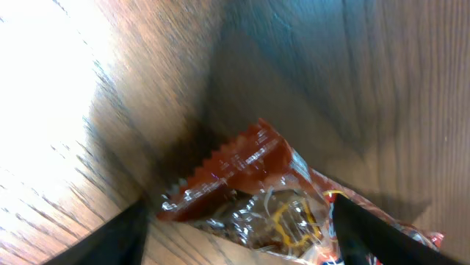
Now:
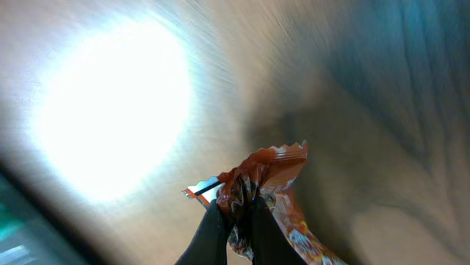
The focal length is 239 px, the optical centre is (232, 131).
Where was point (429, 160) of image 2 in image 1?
[362, 146]
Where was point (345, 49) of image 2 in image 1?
[270, 11]
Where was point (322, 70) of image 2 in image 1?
[242, 41]
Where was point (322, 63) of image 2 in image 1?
[240, 31]
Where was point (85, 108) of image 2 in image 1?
out of view
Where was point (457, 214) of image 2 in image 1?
[383, 195]
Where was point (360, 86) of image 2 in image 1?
[292, 64]
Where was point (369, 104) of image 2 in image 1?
[303, 87]
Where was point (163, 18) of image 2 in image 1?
out of view
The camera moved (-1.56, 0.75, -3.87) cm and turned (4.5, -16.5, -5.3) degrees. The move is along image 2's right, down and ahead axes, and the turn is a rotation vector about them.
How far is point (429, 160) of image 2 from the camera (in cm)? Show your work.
Same point in image 1: (362, 146)
Lens distortion: small
With the camera's turn undone = (362, 146) rotated by (-4.5, 16.5, 5.3) degrees = (470, 190)
Disparity in x = 470 - 429 = 41 px
Pixels from centre = 470 - 232 = 238 px
Depth = (focal length * move right - pixels from centre * move ahead) / disparity = (239 * (-1.56) - 238 * (-3.87)) / 41 = (-372.84 - (-921.06)) / 41 = 548.22 / 41 = 13.4 cm
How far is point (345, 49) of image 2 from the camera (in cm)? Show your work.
Same point in image 1: (270, 11)
Lens distortion: small
With the camera's turn undone = (270, 11) rotated by (-4.5, 16.5, 5.3) degrees = (354, 31)
Disparity in y = 31 - 49 = -18 px
Pixels from centre = 31 - 131 = -100 px
Depth = (focal length * move down - pixels from centre * move ahead) / disparity = (239 * 0.75 - (-100) * (-3.87)) / (-18) = (179.25 - 387) / (-18) = -207.75 / (-18) = 11.5 cm
